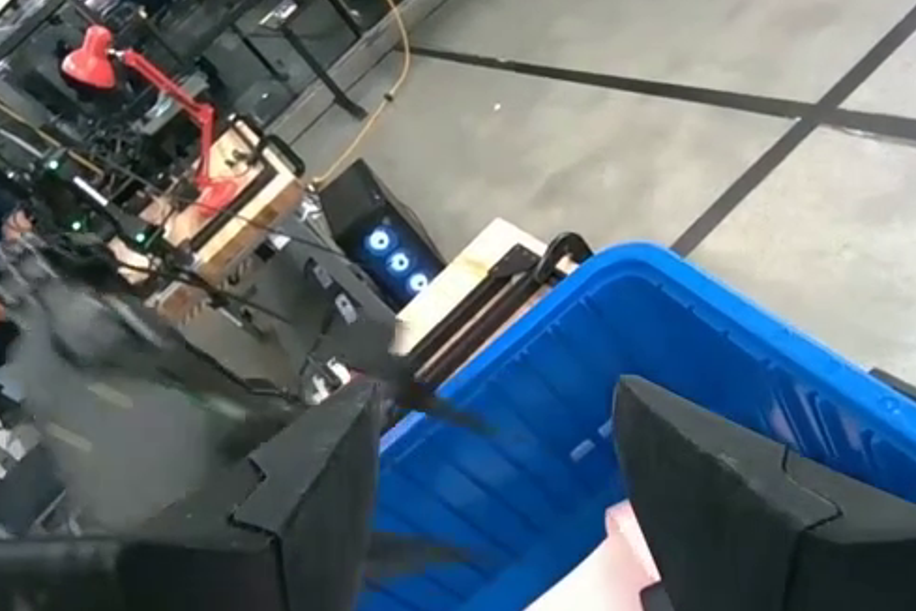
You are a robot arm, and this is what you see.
[request] What move in the plane at right angles to the fingers makes the tool tip face the pink slide head-on? [mm]
[reply] 85 mm to the right / 293 mm down
[request] Determine if the end effector, advanced 300 mm along its pointing direction, would still be short of the pink slide.
[reply] no
